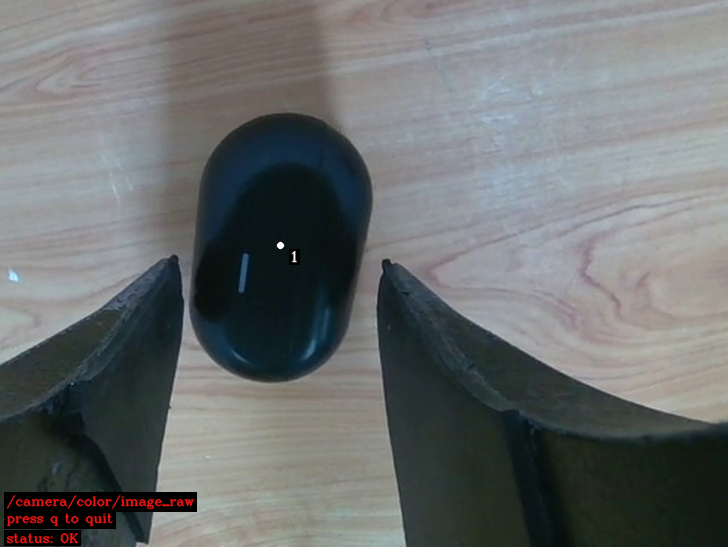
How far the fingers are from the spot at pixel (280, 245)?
about 1.3 centimeters

